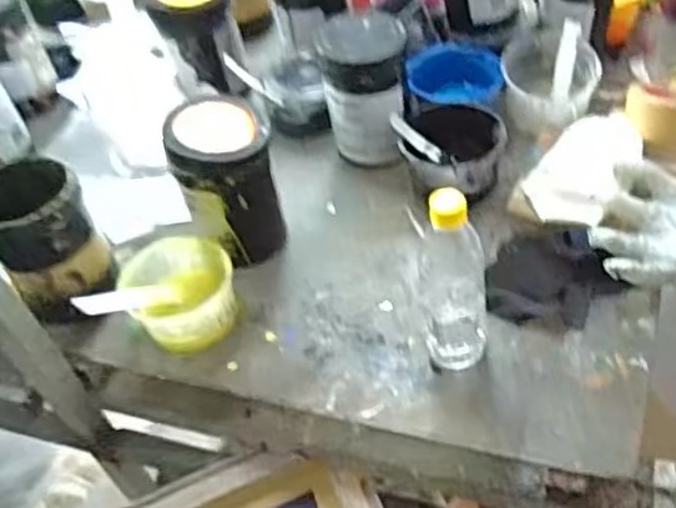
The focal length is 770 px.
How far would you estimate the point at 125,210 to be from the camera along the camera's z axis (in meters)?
1.048

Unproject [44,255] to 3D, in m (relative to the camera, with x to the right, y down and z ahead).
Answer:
(-0.296, 0.003, 0.843)

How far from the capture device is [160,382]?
0.905m

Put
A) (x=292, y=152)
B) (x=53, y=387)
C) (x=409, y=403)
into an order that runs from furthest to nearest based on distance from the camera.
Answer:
1. (x=292, y=152)
2. (x=53, y=387)
3. (x=409, y=403)

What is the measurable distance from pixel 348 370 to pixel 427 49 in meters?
0.519

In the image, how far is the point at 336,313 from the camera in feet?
2.888

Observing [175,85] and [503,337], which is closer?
[503,337]

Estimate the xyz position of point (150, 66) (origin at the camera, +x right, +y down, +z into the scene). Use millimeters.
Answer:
(-269, -273, 1192)

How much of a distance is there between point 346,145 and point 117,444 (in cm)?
46.7

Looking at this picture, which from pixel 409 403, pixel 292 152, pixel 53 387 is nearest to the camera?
pixel 409 403

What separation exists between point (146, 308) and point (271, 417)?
0.577 ft

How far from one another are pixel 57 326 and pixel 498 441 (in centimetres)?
49.2

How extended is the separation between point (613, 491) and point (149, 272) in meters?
0.553

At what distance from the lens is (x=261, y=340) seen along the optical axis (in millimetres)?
867

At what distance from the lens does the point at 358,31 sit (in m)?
0.958

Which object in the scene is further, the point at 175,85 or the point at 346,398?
the point at 175,85

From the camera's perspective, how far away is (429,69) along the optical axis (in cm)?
108.7

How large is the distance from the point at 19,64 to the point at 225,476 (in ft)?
2.189

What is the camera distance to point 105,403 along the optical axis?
93.2 centimetres

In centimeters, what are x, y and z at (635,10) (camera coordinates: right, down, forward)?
(45.8, -37.6, 114.3)

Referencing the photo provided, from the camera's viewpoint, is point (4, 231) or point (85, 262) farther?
point (85, 262)

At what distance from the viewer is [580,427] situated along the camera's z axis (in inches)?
28.41

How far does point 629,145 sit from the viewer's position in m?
0.908
